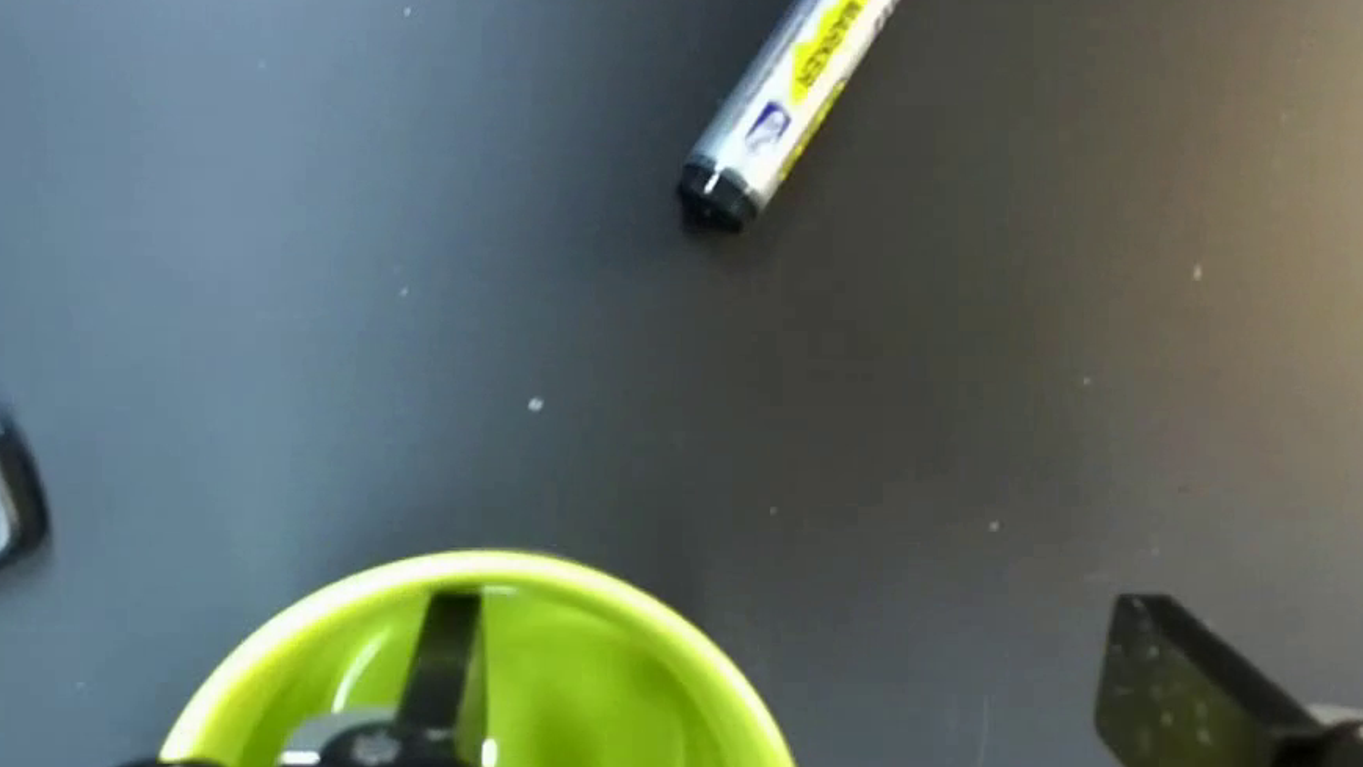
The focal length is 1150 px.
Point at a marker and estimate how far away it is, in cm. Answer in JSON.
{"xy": [752, 143], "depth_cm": 22.5}
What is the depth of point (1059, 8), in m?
0.248
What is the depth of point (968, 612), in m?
0.246
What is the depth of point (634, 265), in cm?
24.4
